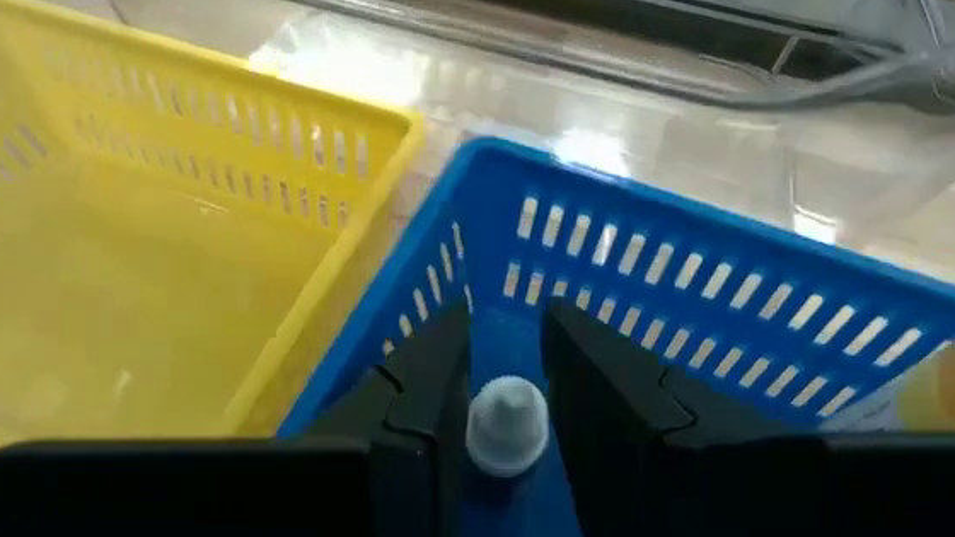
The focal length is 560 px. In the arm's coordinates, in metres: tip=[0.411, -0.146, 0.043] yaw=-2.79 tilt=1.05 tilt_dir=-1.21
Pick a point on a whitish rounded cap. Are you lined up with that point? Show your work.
Whitish rounded cap: pixel (505, 423)
Spot straight below the gripper: (507, 425)
Gap right in the image ~ -0.002 m
Gap up in the image ~ -0.015 m
Image right, in the arm's axes = (cos(yaw), sin(yaw)) = (cos(-2.79), sin(-2.79)) = (-0.939, -0.344)
Image up, in the arm's axes = (-sin(yaw), cos(yaw)) = (0.344, -0.939)
Move = gap right * image right + gap up * image up = -0.002 * (-0.939, -0.344) + (-0.015) * (0.344, -0.939) = (-0.003, 0.015) m
New position = tip + move = (0.411, -0.146) + (-0.003, 0.015) = (0.408, -0.131) m
Length of the move = sqrt((-0.003)**2 + 0.015**2) = 0.015 m
Lined up (within 0.02 m)? 0.015 < 0.02, so yes
